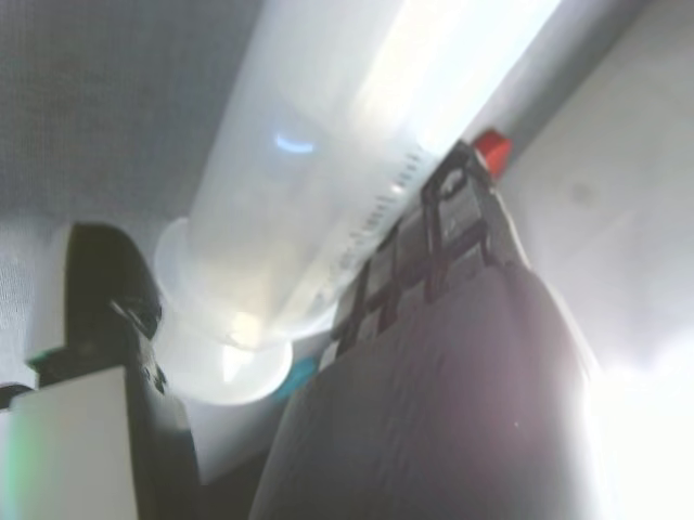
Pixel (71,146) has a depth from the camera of 10.6 centimeters.
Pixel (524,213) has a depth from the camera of 34.3 centimeters.
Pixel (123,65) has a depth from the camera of 9.9 centimeters.
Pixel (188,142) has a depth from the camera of 12.9 centimeters.
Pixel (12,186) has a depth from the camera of 10.3 centimeters.
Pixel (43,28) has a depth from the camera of 8.3 centimeters.
